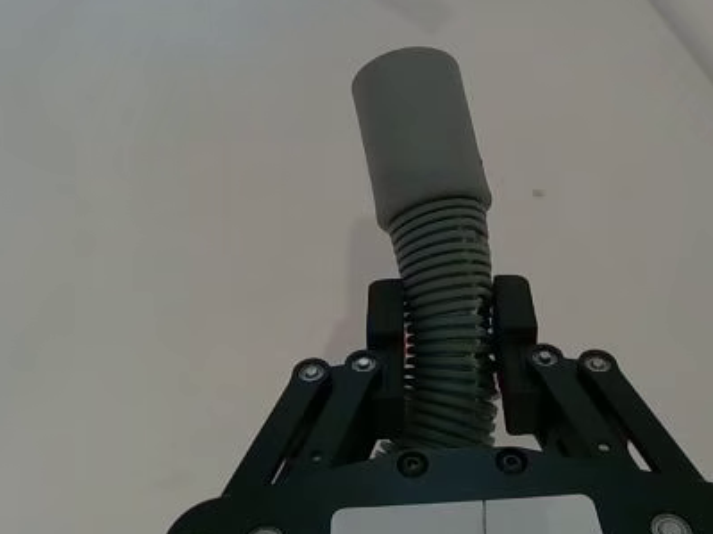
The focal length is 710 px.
The spot at pixel 676,74 is at a depth of 36.2 centimetres.
The ribbed hose at 445,272 is at a depth of 16.4 centimetres.
The spot at pixel 367,24 is at a depth of 34.5 centimetres.
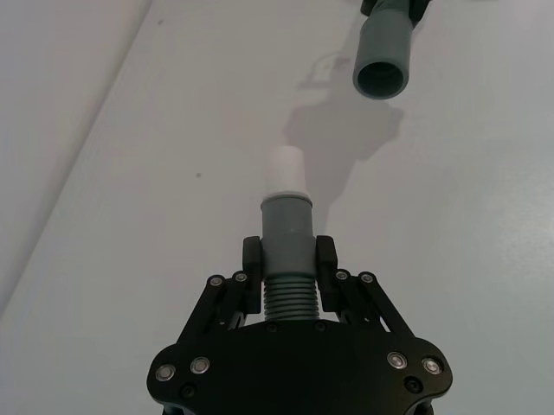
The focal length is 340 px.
The spot at pixel 357,348 is at a depth of 9.9 centimetres.
The spot at pixel 212,346 is at a depth of 10.2 centimetres.
The spot at pixel 468,357 is at a depth of 20.8 centimetres.
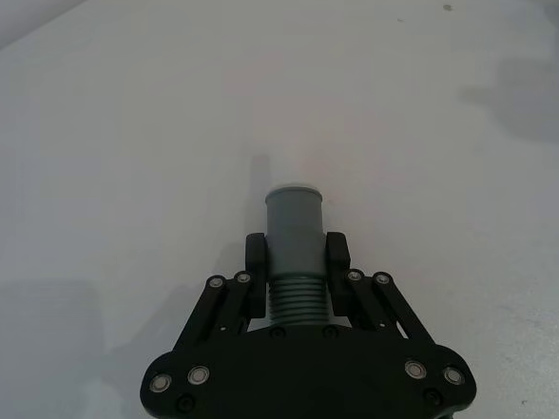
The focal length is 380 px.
The spot at pixel 156,170 is at a depth of 19.5 centimetres.
The short elbow tube at 293,219 is at a depth of 16.7 centimetres.
The spot at pixel 505,413 is at a depth of 13.9 centimetres.
